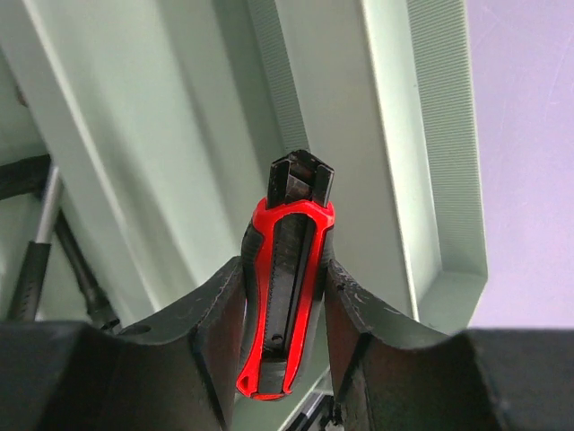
Which of the point at (230,146) and the red cutter seen at (287,269) is at the front, depth-wise?
the red cutter seen at (287,269)

Estimate depth: the point at (92,57).
17.3cm

Which is the more distant of the point at (543,246) and the point at (256,90)?
the point at (543,246)

